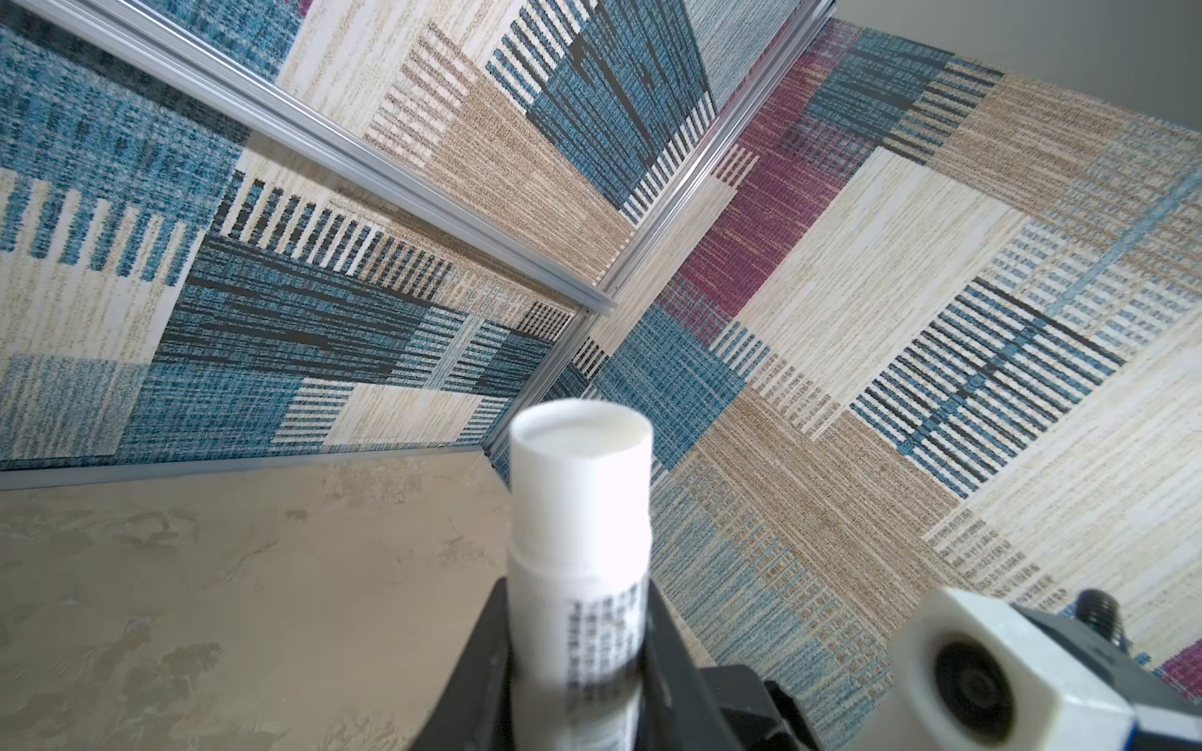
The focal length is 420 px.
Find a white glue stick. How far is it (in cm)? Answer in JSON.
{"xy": [582, 455], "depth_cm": 6.1}
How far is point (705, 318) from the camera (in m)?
0.715
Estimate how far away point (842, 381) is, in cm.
60.2
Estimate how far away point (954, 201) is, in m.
0.555
